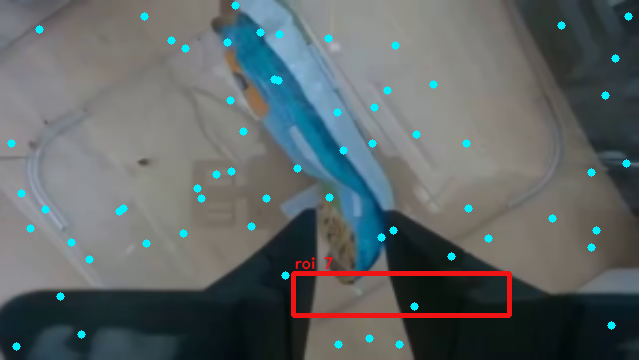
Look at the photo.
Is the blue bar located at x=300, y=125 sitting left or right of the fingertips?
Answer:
Left
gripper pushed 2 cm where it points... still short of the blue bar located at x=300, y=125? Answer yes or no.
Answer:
No
